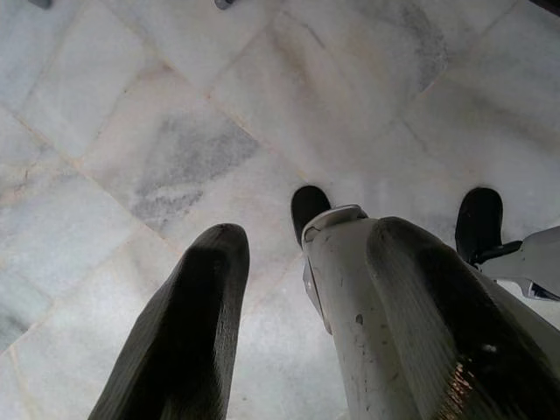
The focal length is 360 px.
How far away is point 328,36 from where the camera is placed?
2.077 feet

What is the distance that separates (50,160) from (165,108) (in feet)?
0.797

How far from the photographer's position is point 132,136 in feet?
2.156

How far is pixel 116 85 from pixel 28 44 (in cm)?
18.5

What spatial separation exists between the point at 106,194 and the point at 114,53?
26.1cm

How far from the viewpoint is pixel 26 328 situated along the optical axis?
0.690 metres

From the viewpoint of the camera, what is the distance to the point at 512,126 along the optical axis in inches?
24.73

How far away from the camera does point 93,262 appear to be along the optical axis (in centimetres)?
67.5

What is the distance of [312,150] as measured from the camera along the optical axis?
64.4cm

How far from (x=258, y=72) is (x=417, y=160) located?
1.074 feet

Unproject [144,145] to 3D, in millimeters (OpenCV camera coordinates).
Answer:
(-255, -121, 657)

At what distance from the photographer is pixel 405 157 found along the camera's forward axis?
0.638 meters

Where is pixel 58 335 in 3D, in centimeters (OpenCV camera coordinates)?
(-43.6, 24.2, 68.8)

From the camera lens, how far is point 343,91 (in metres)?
0.637

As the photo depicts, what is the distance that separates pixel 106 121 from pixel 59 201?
0.583ft

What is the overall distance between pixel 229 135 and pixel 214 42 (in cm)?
16.9

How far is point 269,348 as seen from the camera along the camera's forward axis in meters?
0.671

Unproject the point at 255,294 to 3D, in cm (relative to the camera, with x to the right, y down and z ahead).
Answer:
(-5.2, 15.5, 66.4)
